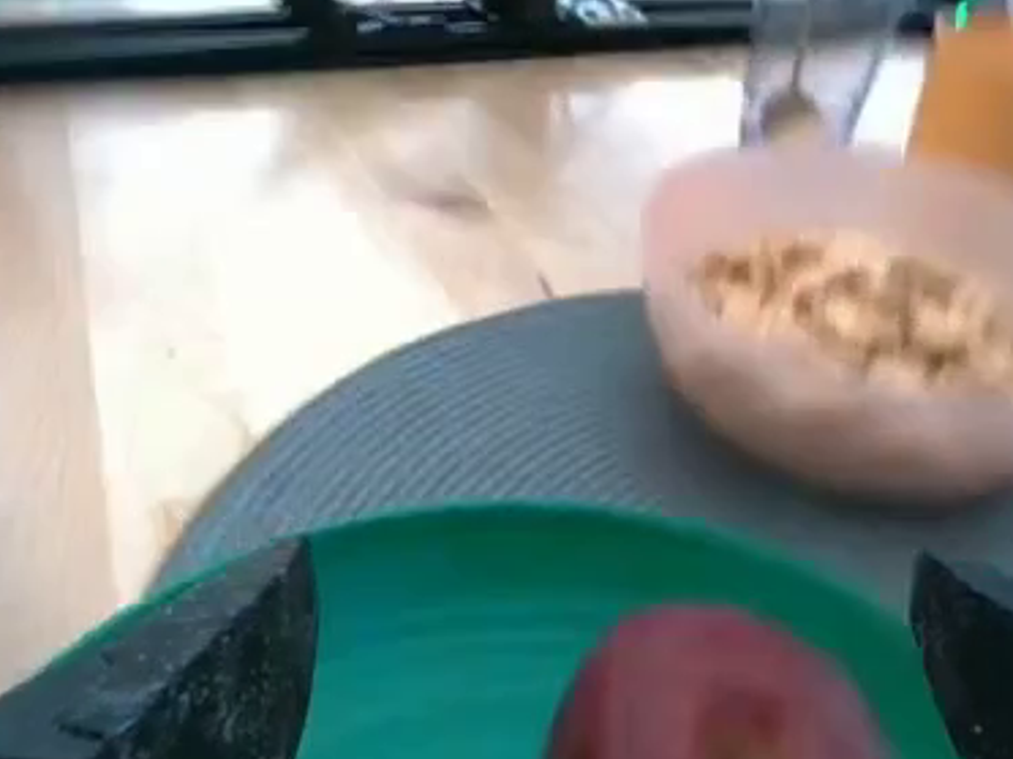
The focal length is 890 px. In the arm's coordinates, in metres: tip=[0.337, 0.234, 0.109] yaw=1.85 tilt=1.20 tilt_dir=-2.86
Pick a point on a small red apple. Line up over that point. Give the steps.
Small red apple: at (725, 757)
Spot straight below the gripper: (641, 739)
Gap right in the picture ≈ 0.012 m
Gap up in the picture ≈ -0.004 m
Picture right, in the arm's axes = (cos(yaw), sin(yaw)) = (cos(1.85), sin(1.85)) = (-0.276, 0.961)
Picture up, in the arm's axes = (-sin(yaw), cos(yaw)) = (-0.961, -0.276)
Move = gap right * picture right + gap up * picture up = 0.012 * (-0.276, 0.961) + (-0.004) * (-0.961, -0.276) = (0.001, 0.013) m
Target = tip + move = (0.337, 0.234) + (0.001, 0.013) = (0.338, 0.247) m
Length of the move = sqrt(0.001^2 + 0.013^2) = 0.013 m
Lined up before moving (within 0.02 m)? 0.013 < 0.02, so yes
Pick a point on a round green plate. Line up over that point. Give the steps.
Round green plate: at (417, 605)
Spot straight below the gripper: (641, 739)
Gap right in the picture ≈ -0.050 m
Gap up in the picture ≈ 0.071 m
Picture right, in the arm's axes = (cos(yaw), sin(yaw)) = (cos(1.85), sin(1.85)) = (-0.276, 0.961)
Picture up, in the arm's axes = (-sin(yaw), cos(yaw)) = (-0.961, -0.276)
Move = gap right * picture right + gap up * picture up = -0.050 * (-0.276, 0.961) + 0.071 * (-0.961, -0.276) = (-0.054, -0.068) m
Target = tip + move = (0.337, 0.234) + (-0.054, -0.068) = (0.283, 0.166) m
Length of the move = sqrt((-0.054)^2 + (-0.068)^2) = 0.087 m
Lined up before moving (within 0.02 m)? 0.087 >= 0.02, so no
